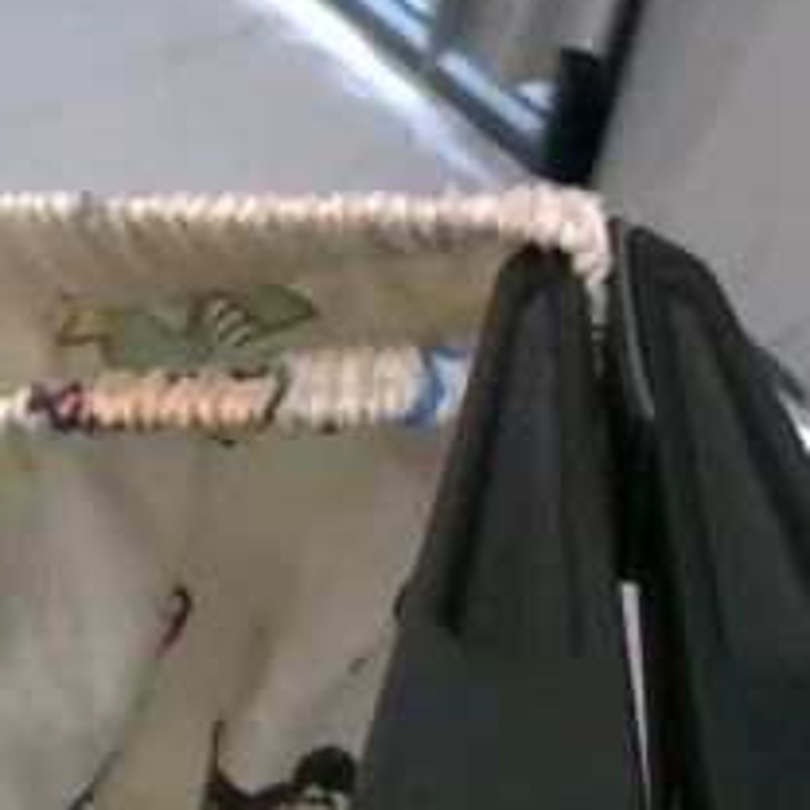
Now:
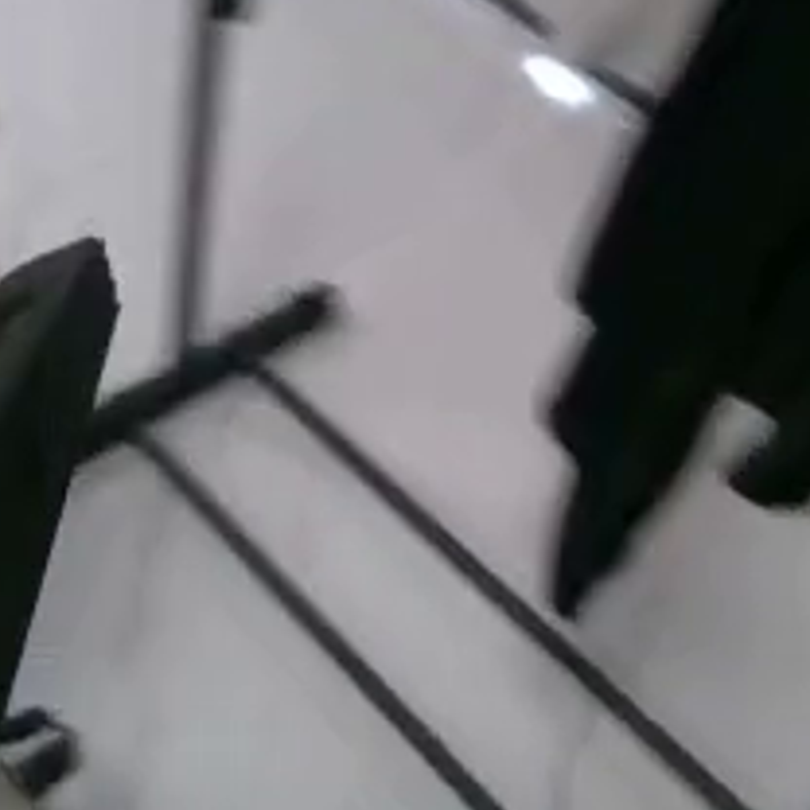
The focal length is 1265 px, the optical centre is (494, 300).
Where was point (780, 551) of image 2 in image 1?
out of view
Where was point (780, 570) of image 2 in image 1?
out of view
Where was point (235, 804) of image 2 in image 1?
out of view
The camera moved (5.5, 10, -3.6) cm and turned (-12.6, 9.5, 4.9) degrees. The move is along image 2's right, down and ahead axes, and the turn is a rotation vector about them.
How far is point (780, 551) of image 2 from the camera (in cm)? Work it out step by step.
In image 1: out of view, so can't triangulate
Estimated depth ≈ 130.4 cm
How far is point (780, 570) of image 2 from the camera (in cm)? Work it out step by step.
In image 1: out of view, so can't triangulate
Estimated depth ≈ 128.8 cm
